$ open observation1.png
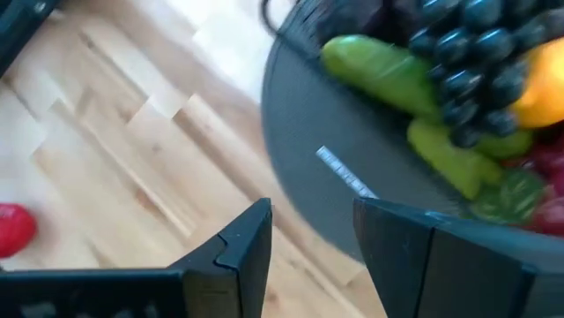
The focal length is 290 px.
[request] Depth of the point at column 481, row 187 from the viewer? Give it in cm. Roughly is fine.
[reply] 21 centimeters
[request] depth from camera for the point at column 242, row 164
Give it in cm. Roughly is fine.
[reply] 33 centimeters
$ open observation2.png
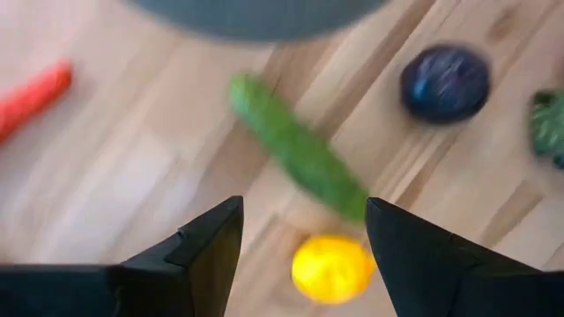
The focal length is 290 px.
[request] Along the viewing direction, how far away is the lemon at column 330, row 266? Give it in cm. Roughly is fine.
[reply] 23 centimeters
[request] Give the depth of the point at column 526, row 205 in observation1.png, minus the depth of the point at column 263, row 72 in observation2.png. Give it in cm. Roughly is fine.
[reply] -7 centimeters
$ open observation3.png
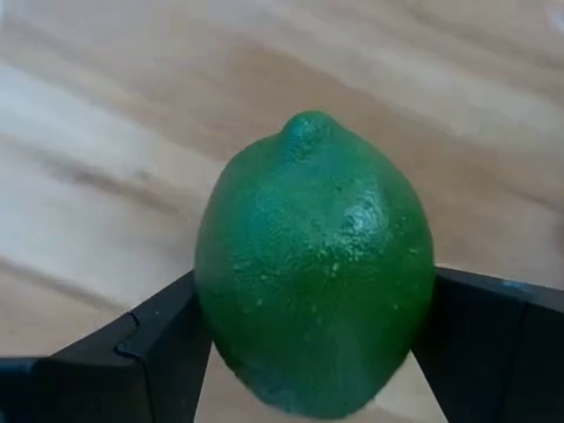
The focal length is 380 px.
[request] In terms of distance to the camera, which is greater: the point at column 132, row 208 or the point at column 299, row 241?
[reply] The point at column 132, row 208
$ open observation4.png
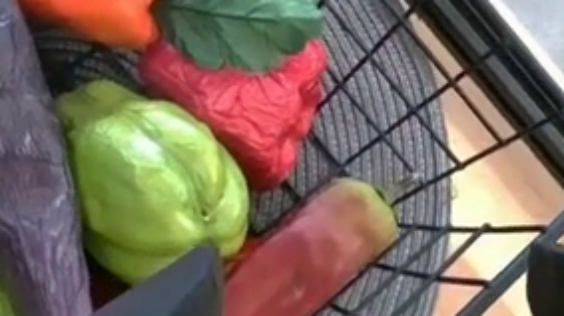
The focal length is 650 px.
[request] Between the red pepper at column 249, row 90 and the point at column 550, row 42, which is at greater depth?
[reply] The point at column 550, row 42
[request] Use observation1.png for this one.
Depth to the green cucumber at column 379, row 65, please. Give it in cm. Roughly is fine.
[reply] 20 centimeters
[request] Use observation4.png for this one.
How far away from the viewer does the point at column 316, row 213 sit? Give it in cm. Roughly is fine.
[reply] 25 centimeters
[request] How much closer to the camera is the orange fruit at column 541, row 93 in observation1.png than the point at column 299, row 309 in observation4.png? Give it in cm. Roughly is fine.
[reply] 8 centimeters
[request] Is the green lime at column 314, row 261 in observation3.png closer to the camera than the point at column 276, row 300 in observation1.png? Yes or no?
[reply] Yes
